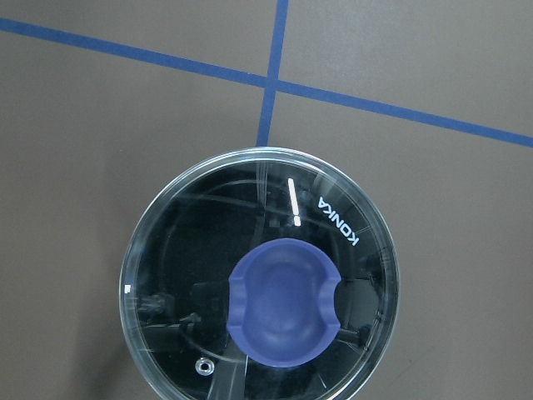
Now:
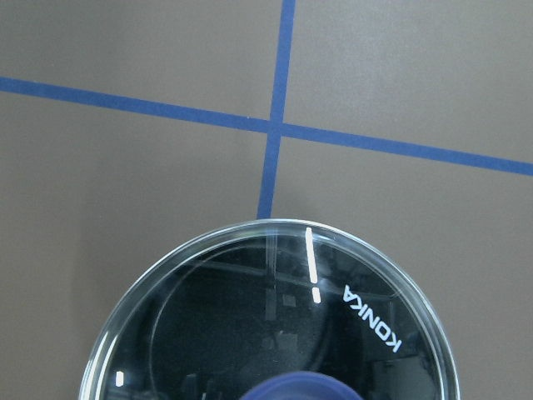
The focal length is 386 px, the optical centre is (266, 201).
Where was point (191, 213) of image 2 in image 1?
[198, 152]
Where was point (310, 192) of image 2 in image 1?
[298, 140]
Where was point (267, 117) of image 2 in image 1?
[265, 74]
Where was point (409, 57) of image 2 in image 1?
[386, 30]
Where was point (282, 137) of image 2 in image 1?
[277, 92]
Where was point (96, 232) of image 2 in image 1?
[117, 164]
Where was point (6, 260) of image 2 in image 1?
[39, 183]
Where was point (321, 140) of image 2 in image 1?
[309, 96]
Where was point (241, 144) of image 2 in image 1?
[242, 96]
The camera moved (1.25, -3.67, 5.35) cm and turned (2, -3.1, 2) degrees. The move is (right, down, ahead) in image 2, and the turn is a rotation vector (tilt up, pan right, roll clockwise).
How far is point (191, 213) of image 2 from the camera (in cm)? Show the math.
In image 1: (198, 152)
Lens distortion: small
With the camera's turn undone = (198, 152) rotated by (-2, 3.1, -2) degrees = (218, 168)
Shift in y = 168 − 213 = -45 px
Pixels from centre = 168 − 201 = -33 px
Depth = (focal length × move down − pixels from centre × move ahead) / shift = (386 × (-3.67) − (-33) × 5.35) / (-45) = (-1416.62 − (-176.55)) / (-45) = -1240.07 / (-45) = 27.6 cm
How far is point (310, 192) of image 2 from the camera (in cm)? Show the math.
In image 1: (298, 140)
Lens distortion: small
With the camera's turn undone = (298, 140) rotated by (-2, 3.1, -2) degrees = (317, 152)
Shift in y = 152 − 192 = -40 px
Pixels from centre = 152 − 201 = -49 px
Depth = (focal length × move down − pixels from centre × move ahead) / shift = (386 × (-3.67) − (-49) × 5.35) / (-40) = (-1416.62 − (-262.15)) / (-40) = -1154.47 / (-40) = 28.9 cm
